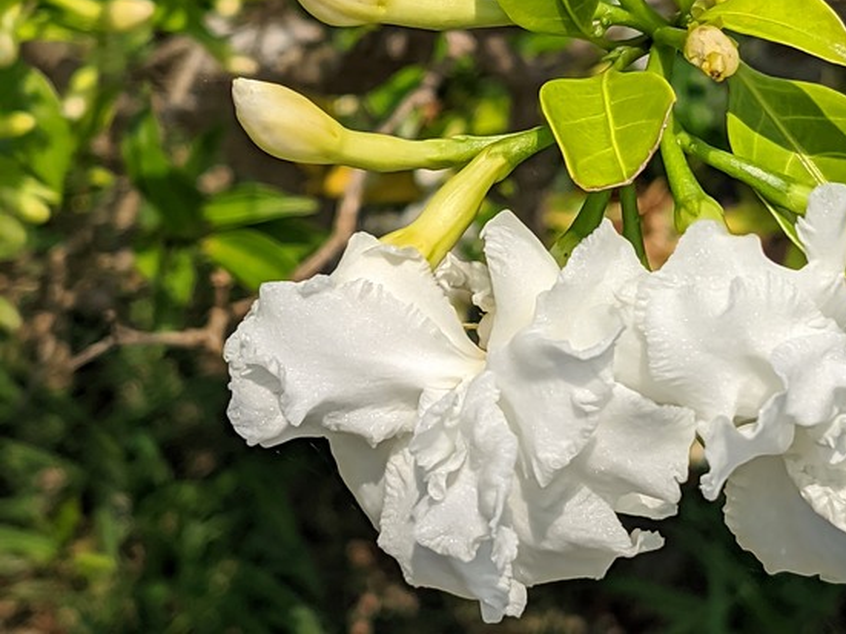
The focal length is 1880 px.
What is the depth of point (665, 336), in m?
0.19
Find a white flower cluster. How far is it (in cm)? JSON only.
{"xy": [619, 401], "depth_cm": 18.9}
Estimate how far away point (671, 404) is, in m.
0.19
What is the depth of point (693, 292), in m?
0.19
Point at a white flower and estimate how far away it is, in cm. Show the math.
Location: (470, 407)
Edge pixels: (249, 315), (677, 495)
Apparent span = √((677 − 249)² + (495 − 315)²) = 464 px
True span ≈ 4.8 cm
Distance = focal length × true span ÷ apparent span = 1880 × 4.8 ÷ 464 = 19.4 cm
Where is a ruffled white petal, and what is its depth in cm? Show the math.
Location: (340, 361)
Edge pixels: (232, 376), (469, 343)
Apparent span = √((469 − 232)² + (376 − 343)²) = 239 px
True span ≈ 2.5 cm
Distance = focal length × true span ÷ apparent span = 1880 × 2.5 ÷ 239 = 19.7 cm
